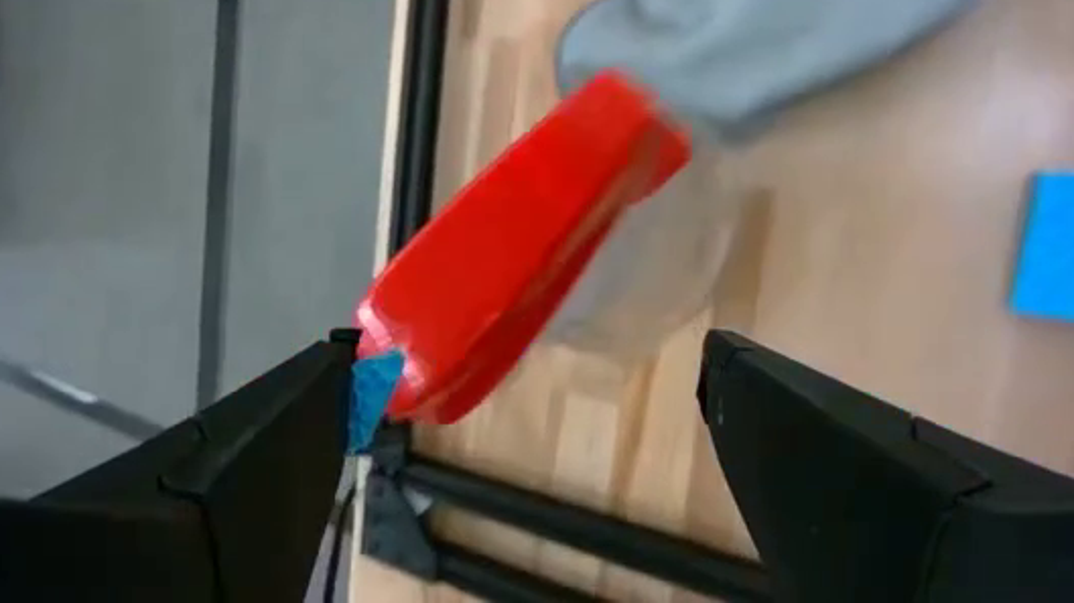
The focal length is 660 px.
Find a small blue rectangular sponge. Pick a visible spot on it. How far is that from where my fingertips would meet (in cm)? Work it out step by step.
Where the fingertips would meet: pixel (531, 358), depth ≈ 11.0 cm
Small blue rectangular sponge: pixel (1062, 289), depth ≈ 27.7 cm
Forward = object depth - fingertip depth = 27.7 - 11.0 = 16.7 cm
Right of the fingertips ≈ 24.2 cm
Down from the fingertips ≈ 0.0 cm
Total distance = sqrt(forward^2 + right^2 + down^2) = sqrt(16.7^2 + 24.2^2 + 0.0^2) = 29.4 cm
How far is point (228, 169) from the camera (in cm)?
176.4
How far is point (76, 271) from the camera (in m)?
2.13
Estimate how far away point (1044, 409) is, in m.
0.29
